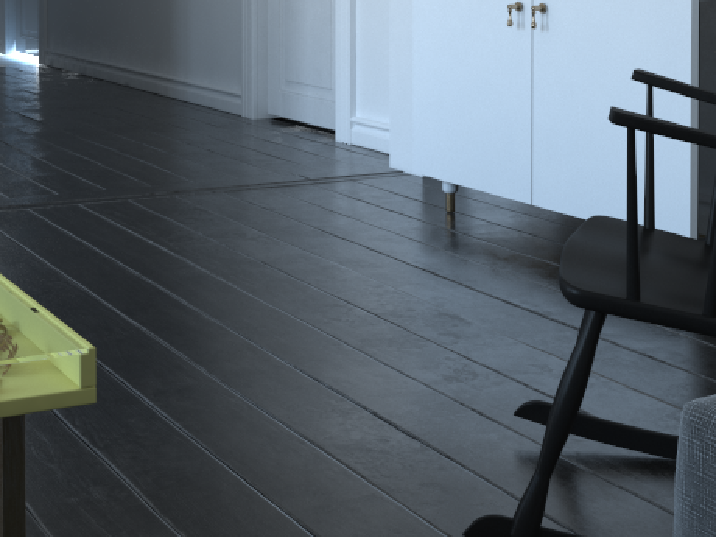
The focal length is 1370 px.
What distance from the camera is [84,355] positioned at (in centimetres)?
158

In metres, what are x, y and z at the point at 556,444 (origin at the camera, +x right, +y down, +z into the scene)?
(0.27, 0.23, 1.99)

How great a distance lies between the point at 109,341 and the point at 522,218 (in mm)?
1741

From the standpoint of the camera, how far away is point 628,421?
262 centimetres

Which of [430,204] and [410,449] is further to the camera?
[430,204]

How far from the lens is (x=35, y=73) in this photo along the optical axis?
28.5ft

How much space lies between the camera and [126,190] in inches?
185

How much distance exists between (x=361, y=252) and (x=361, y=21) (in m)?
2.04

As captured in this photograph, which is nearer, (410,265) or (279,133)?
(410,265)

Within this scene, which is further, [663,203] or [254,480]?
[663,203]

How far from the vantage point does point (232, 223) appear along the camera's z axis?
423 centimetres

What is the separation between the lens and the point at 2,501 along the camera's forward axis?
5.42 feet

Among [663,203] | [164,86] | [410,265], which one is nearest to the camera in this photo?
[663,203]

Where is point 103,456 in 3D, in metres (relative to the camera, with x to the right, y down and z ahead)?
(-0.43, 0.31, 2.37)

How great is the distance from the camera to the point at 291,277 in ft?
11.7

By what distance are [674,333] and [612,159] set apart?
2.04 feet

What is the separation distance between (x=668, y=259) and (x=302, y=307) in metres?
1.28

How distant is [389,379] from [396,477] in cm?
49

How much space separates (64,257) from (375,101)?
2.19 meters

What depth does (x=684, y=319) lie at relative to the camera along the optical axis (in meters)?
1.91

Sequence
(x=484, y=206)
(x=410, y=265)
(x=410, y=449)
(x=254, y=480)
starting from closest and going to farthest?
(x=254, y=480) < (x=410, y=449) < (x=410, y=265) < (x=484, y=206)

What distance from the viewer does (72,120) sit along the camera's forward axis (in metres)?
6.48

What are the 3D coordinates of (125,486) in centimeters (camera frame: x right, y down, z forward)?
(-37, 34, 226)
